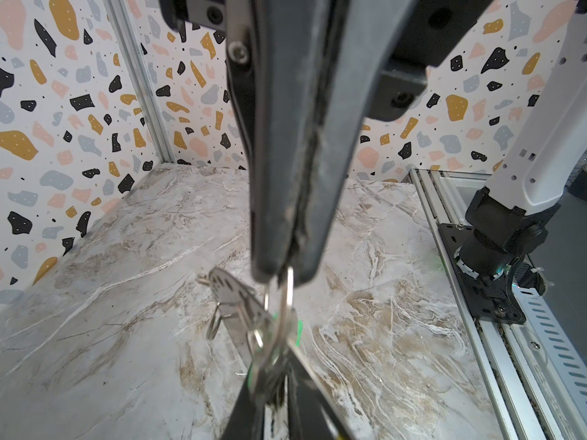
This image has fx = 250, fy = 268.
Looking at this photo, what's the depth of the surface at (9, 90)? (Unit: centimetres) 37.7
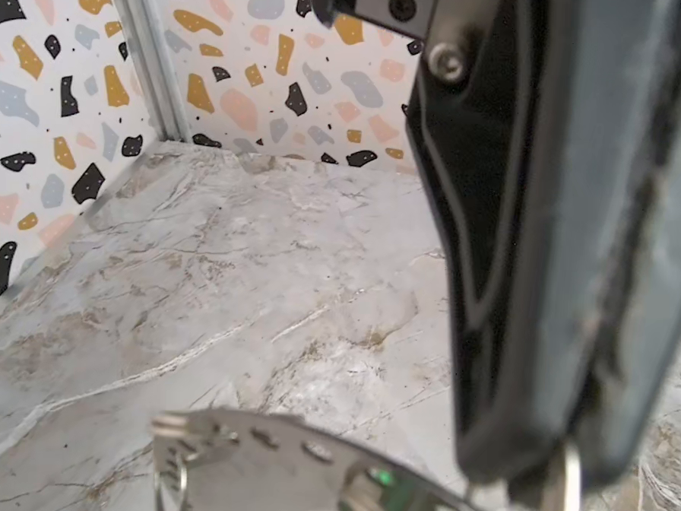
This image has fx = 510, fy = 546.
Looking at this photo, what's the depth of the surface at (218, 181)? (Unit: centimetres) 68.4
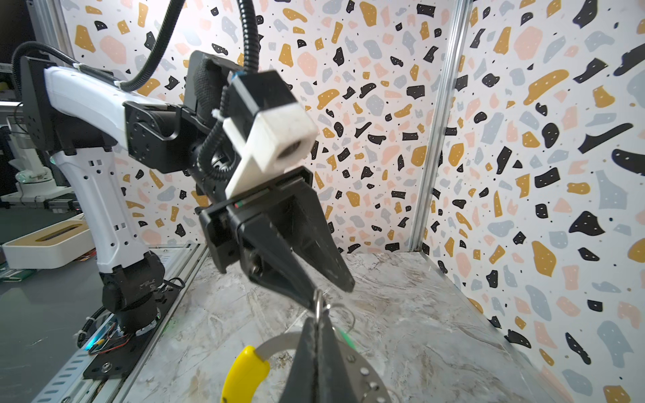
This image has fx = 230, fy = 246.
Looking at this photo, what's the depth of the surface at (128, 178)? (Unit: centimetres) 69.1
